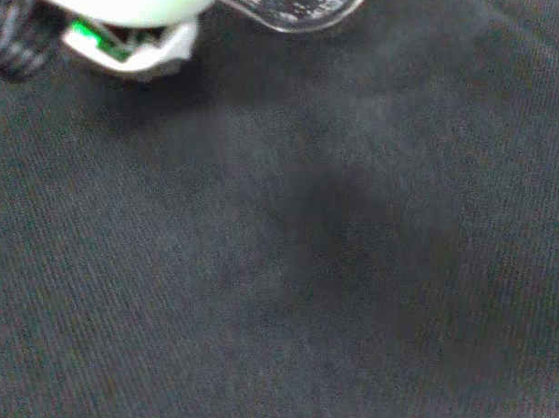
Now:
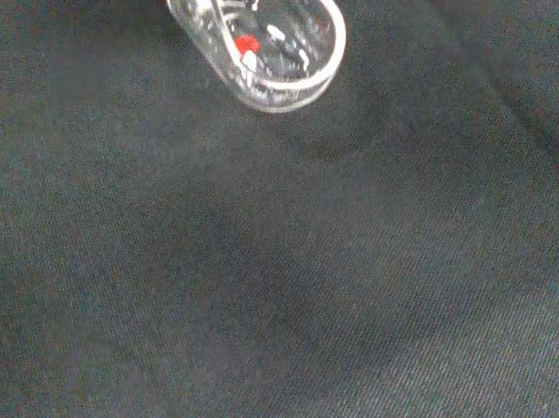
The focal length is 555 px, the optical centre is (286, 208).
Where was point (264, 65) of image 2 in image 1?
moved
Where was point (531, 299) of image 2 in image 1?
out of view
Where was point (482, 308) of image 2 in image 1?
out of view
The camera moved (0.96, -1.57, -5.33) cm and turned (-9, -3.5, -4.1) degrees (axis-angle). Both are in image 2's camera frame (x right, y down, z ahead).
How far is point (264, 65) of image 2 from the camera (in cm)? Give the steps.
In image 1: it moved, so can't triangulate
Depth ≈ 16.1 cm
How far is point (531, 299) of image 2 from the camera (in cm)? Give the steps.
In image 1: out of view, so can't triangulate
Depth ≈ 14.0 cm
